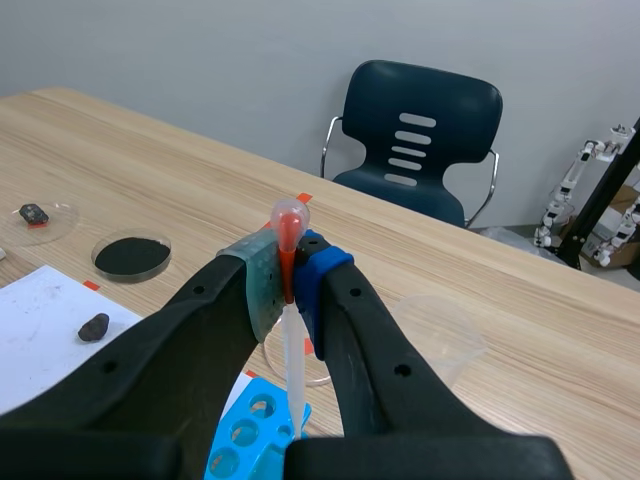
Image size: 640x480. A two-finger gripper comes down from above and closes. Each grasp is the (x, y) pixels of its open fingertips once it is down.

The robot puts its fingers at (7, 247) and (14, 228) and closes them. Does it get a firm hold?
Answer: No

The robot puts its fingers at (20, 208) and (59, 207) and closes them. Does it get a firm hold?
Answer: No

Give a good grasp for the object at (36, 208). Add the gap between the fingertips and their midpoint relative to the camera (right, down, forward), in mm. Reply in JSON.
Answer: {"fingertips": [[14, 220], [54, 218]], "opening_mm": 45, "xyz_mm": [-377, -24, 499]}

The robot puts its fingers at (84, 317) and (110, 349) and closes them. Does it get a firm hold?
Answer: Yes

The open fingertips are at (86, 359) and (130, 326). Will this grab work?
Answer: No

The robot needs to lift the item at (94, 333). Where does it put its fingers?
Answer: [[68, 346], [123, 319]]

